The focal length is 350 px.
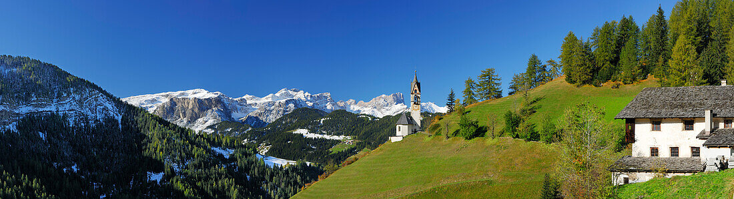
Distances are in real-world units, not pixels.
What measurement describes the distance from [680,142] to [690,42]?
179 ft

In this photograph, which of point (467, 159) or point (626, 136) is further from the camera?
point (467, 159)

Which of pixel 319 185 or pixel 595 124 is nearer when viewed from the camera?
pixel 595 124

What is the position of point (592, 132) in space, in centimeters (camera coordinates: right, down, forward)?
(1921, 282, 2989)

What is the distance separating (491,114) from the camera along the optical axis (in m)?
75.4

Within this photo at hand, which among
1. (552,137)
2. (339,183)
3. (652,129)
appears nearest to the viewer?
(652,129)

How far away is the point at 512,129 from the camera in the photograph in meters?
65.4

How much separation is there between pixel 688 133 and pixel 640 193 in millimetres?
16385

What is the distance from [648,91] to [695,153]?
9519 millimetres

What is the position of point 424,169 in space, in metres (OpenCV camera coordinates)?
(10.40, 12.71, 63.84)

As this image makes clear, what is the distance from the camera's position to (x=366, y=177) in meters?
67.9

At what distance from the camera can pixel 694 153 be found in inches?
1542

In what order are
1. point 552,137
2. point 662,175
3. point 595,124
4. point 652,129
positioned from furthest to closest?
point 552,137, point 652,129, point 662,175, point 595,124

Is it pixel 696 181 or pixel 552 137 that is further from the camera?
pixel 552 137

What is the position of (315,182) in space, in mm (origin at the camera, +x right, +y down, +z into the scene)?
(-11584, 18852, 79500)

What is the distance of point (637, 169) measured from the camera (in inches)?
1457

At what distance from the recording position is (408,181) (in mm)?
59938

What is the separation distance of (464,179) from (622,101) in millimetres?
44371

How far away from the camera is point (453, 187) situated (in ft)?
170

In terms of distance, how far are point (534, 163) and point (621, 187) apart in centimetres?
1784

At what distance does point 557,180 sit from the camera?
33906 mm

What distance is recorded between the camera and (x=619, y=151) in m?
47.3

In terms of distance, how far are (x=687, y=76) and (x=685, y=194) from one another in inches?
2259
